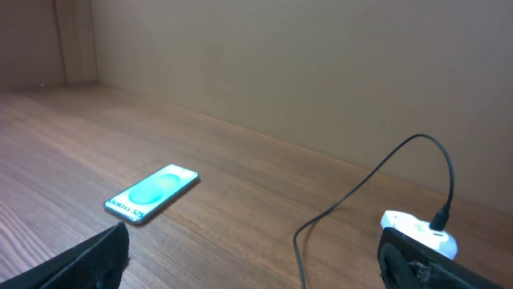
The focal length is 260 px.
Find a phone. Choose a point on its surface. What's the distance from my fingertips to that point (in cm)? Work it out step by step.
Where the fingertips would meet: pixel (253, 239), depth ≈ 9.5 cm
Phone: pixel (139, 201), depth ≈ 37.5 cm
Ahead = object depth − fingertip depth = 37.5 − 9.5 = 28.0 cm
Right of the fingertips ≈ -16.5 cm
Down from the fingertips ≈ 4.8 cm
Straight-line distance = √(ahead² + right² + down²) = √(28.0² + (-16.5)² + 4.8²) = 32.9 cm
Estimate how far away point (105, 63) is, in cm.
93.3
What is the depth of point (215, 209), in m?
0.39
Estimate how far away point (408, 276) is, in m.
0.08
